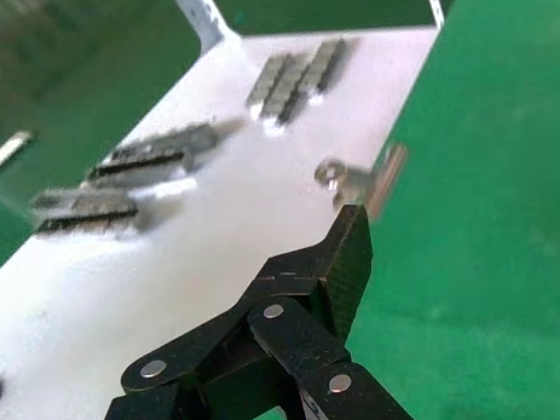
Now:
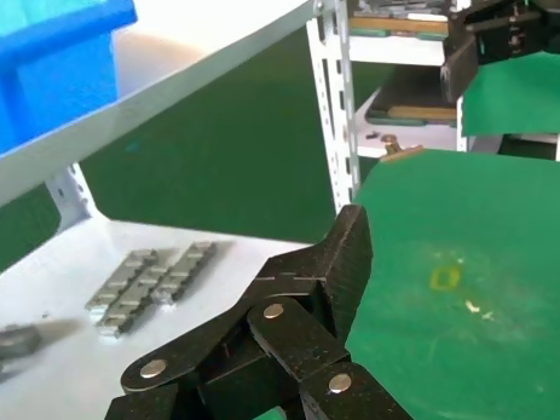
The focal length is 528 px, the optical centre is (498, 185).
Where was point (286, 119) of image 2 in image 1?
out of view
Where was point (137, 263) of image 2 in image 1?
[277, 65]
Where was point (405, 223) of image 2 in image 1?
out of view
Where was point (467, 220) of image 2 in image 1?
out of view
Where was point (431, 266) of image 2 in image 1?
out of view
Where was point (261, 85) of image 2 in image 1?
out of view
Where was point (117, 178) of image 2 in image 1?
hidden
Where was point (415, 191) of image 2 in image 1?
out of view
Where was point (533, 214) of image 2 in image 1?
out of view
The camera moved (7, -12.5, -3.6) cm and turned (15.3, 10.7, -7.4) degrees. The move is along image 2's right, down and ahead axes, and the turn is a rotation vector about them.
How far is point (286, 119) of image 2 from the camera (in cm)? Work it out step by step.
Match in image 1: out of view, so can't triangulate
Depth ≈ 243.2 cm
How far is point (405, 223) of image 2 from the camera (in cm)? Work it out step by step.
Match in image 1: out of view, so can't triangulate
Depth ≈ 64.4 cm
